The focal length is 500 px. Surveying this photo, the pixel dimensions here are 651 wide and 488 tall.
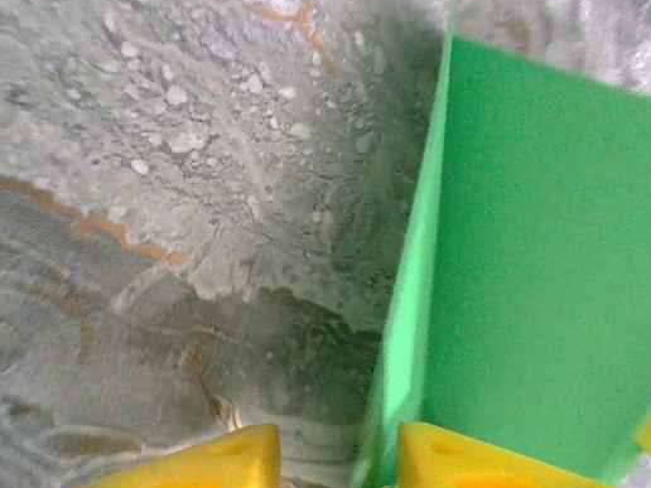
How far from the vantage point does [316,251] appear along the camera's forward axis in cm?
10.5

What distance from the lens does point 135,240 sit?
8.5 centimetres

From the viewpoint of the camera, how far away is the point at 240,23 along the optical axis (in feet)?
0.290

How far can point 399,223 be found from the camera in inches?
4.57

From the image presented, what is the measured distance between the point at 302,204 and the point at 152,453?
0.056 m

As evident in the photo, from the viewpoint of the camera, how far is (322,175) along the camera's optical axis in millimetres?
103

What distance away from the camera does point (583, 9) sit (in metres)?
0.139

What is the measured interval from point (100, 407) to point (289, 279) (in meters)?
0.042

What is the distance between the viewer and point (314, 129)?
0.327 feet

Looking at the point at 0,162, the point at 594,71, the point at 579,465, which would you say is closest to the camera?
the point at 0,162

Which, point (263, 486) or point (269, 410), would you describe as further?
point (269, 410)

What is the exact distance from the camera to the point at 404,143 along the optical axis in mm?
113

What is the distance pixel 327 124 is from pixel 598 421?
0.095 meters

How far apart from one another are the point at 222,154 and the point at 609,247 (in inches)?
3.20

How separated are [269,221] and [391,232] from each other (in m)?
0.032

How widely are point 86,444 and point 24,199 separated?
4.4 centimetres

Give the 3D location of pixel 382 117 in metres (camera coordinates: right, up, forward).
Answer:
(0.012, 0.027, 0.108)

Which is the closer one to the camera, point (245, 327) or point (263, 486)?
point (263, 486)

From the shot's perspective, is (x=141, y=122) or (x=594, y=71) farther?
(x=594, y=71)

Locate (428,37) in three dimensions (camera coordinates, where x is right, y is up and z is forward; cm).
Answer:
(2.3, 4.6, 11.1)

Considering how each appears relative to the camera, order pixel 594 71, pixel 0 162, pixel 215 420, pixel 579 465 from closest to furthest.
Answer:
1. pixel 0 162
2. pixel 215 420
3. pixel 579 465
4. pixel 594 71

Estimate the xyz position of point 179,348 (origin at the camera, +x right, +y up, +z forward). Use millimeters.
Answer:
(-27, -20, 92)

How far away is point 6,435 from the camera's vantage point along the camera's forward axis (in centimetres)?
7.9
